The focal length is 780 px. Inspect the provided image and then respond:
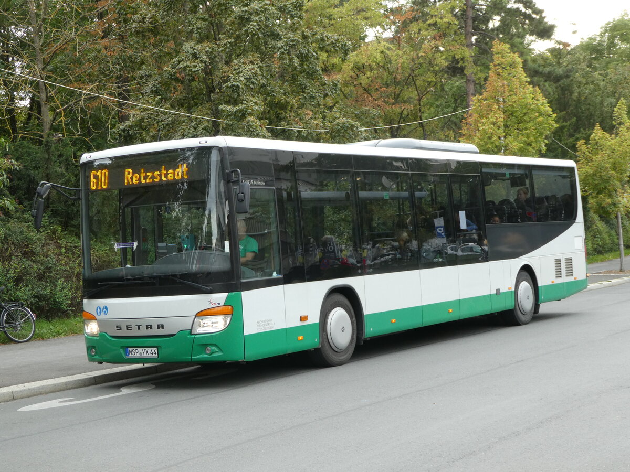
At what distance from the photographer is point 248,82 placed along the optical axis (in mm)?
21016

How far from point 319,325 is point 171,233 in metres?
2.49

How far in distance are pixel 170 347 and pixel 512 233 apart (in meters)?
8.16

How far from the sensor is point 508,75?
27.7 meters

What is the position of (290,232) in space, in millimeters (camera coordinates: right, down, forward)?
(-327, -45, 10164)

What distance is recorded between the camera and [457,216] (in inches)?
537

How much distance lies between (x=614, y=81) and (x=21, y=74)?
3173cm

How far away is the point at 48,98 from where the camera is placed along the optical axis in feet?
84.3

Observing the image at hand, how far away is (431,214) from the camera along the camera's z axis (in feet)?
42.5

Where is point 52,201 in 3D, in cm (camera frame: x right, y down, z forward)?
(-769, -102, 2269)

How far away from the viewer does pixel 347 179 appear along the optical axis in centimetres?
1129

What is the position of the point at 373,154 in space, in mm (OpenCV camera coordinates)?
(890, -1252, 11891)

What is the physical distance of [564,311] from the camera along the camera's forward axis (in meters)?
17.3

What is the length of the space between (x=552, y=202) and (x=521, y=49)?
28.7 m

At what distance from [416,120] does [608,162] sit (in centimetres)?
1413

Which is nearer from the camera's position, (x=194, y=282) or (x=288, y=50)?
(x=194, y=282)

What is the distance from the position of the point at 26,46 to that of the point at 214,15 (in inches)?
322

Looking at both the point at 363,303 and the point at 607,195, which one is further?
the point at 607,195

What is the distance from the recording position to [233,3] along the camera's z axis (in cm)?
2225

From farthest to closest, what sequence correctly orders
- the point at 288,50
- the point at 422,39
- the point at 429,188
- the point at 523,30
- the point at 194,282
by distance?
the point at 523,30
the point at 422,39
the point at 288,50
the point at 429,188
the point at 194,282

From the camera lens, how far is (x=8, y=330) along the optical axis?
1476 cm

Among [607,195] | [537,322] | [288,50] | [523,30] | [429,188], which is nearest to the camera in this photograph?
[429,188]

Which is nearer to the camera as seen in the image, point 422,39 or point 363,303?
point 363,303
